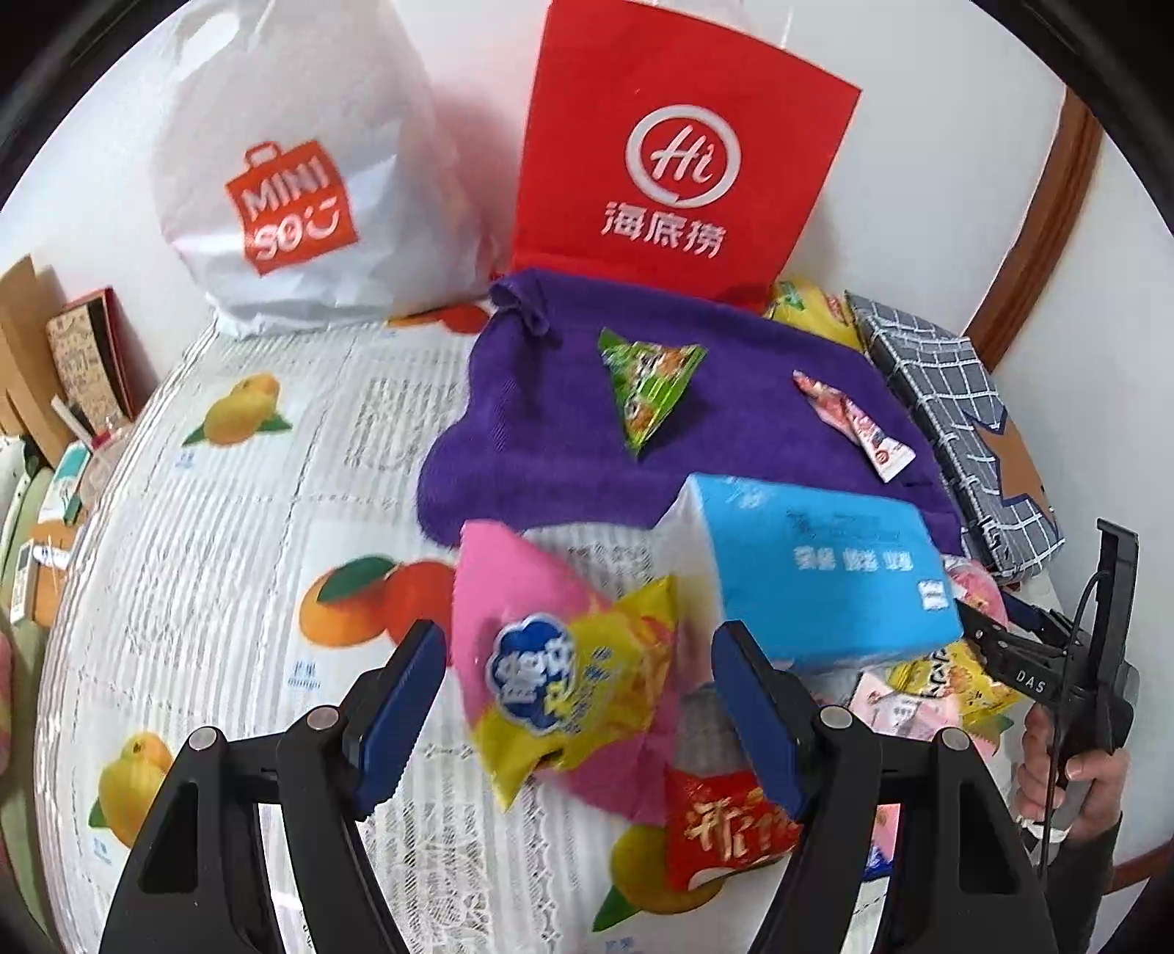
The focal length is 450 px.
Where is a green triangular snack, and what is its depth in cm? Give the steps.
Location: (650, 385)
Endpoints: (633, 455), (653, 343)
Size in the image = √((653 - 633)² + (455 - 343)²) = 114 px
Real size ≈ 6.7 cm
Depth = focal length · real size / size in the image = 450 · 6.7 / 114 = 26.4 cm
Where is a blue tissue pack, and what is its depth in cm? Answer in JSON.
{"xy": [815, 565], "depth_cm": 16.5}
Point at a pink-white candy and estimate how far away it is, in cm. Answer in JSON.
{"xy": [855, 422], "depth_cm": 30.4}
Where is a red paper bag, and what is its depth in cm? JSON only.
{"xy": [676, 154], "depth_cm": 24.1}
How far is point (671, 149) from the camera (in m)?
0.238
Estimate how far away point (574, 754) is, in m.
0.125
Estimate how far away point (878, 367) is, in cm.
36.7
